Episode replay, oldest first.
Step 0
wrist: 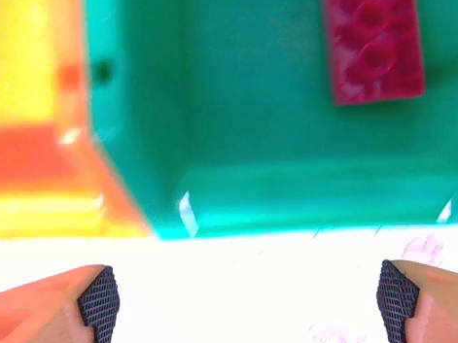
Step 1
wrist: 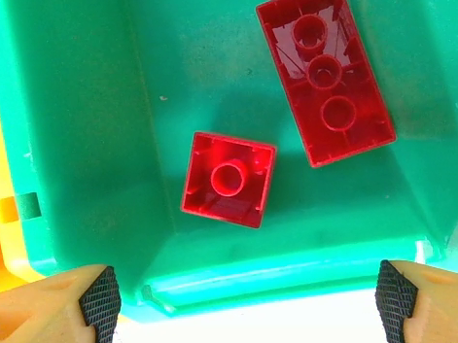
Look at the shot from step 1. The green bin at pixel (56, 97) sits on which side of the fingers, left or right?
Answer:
left
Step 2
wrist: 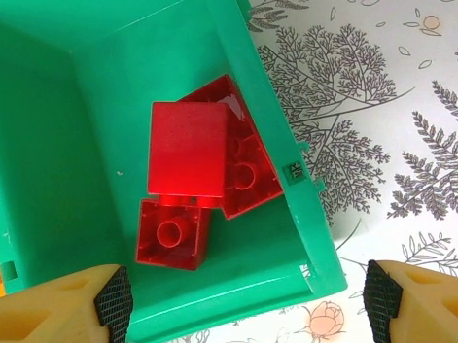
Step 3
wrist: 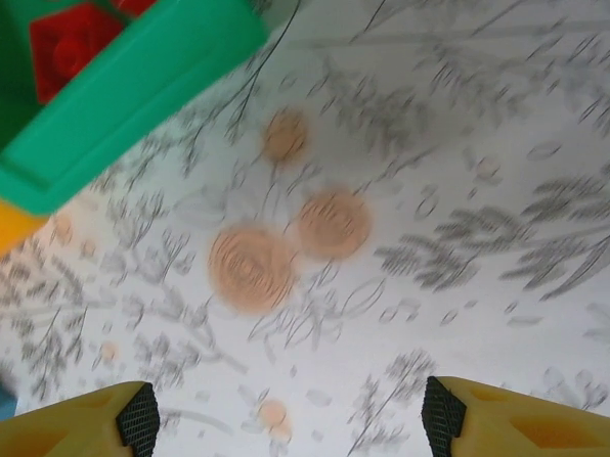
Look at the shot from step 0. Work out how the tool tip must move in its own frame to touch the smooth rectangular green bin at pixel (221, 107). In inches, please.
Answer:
left 0 inches, up 0 inches, forward 3 inches
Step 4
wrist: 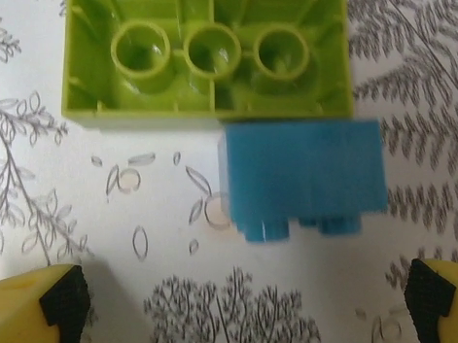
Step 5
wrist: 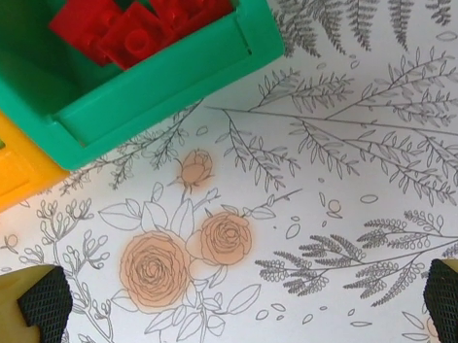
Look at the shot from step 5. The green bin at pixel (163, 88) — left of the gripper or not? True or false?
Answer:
true
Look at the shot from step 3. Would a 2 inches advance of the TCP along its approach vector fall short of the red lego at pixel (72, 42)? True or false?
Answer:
true
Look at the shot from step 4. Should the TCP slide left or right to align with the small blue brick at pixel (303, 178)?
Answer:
right
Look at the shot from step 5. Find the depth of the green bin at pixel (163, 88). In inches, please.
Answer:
~7 inches
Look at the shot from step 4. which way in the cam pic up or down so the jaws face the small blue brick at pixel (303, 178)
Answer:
up
